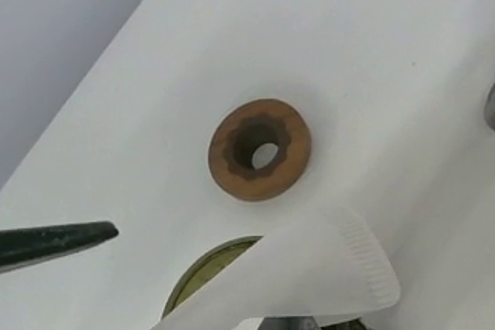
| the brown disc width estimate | 9.7 centimeters |
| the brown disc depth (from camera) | 58.1 centimeters |
